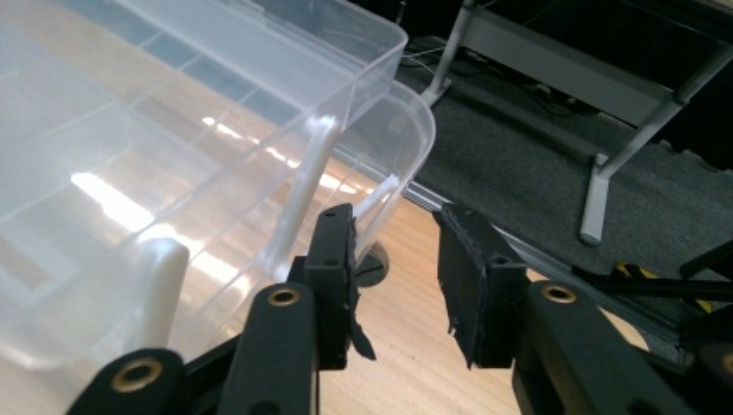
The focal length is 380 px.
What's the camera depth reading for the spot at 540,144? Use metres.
Approx. 1.58 m.
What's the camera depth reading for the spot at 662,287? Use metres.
Approx. 1.03 m.
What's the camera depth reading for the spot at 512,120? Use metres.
Approx. 1.64 m.
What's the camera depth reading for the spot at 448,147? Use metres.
Approx. 1.45 m.
